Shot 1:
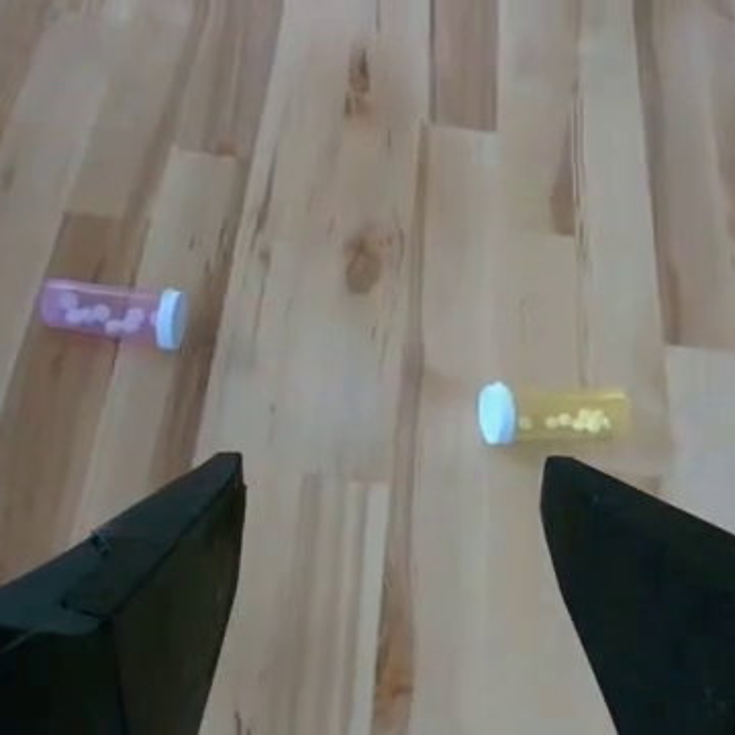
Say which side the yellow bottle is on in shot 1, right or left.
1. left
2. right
2. right
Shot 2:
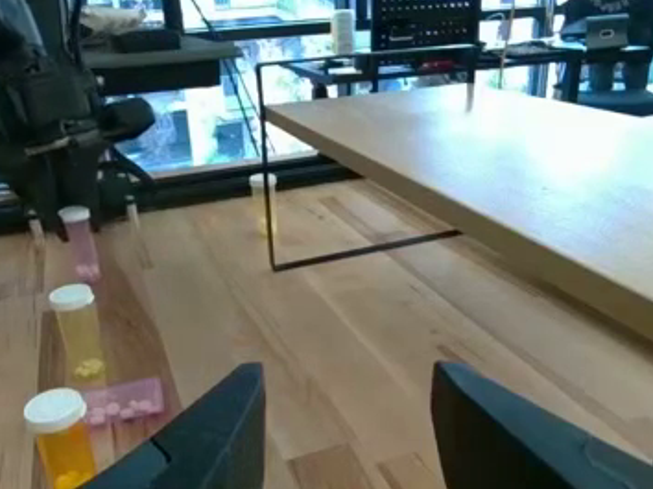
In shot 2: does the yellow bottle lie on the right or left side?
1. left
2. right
1. left
